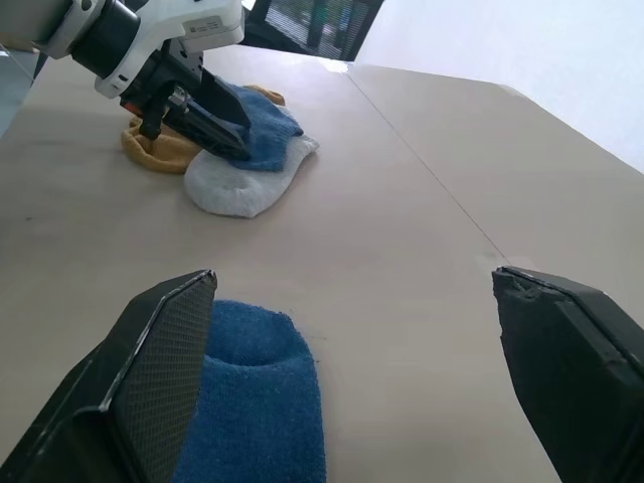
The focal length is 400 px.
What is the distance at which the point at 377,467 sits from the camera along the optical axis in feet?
0.581

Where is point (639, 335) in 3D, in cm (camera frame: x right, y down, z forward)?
(5.2, 1.5, 6.3)

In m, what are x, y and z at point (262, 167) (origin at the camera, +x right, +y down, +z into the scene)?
(-0.045, -0.060, 0.323)

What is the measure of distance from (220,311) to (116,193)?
141 millimetres

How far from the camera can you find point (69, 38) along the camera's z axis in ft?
0.773

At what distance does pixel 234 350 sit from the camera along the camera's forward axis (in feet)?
0.627

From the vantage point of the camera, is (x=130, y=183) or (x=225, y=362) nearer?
(x=225, y=362)

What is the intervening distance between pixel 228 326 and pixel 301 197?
5.97 inches

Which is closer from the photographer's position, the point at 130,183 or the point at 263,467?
the point at 263,467

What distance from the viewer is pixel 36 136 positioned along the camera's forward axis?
0.313 metres

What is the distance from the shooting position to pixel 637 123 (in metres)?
0.707

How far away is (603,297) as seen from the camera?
0.236ft

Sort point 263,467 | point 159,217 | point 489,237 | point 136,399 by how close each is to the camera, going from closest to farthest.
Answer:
1. point 136,399
2. point 263,467
3. point 159,217
4. point 489,237

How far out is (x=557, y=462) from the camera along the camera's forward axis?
7.2cm

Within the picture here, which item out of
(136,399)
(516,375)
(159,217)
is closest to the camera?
(136,399)

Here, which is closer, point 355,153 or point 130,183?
point 130,183

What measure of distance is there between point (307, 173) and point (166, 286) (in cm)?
28.2

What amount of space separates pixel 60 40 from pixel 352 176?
239mm

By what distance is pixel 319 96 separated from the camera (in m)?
0.514

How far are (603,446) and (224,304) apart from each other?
0.171 metres

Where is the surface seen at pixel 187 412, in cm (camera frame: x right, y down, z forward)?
(-2.6, 3.5, 8.0)

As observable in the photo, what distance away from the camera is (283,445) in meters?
0.164

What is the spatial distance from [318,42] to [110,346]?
1.113m
